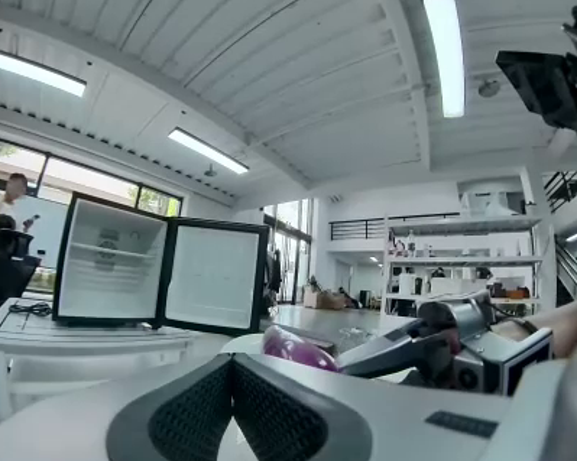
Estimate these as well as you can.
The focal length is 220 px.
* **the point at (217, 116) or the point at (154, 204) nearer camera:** the point at (217, 116)
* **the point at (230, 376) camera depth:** 0.3 ft
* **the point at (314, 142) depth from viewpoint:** 9.8 ft
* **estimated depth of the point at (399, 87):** 6.3 ft
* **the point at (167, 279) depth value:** 2.5 ft
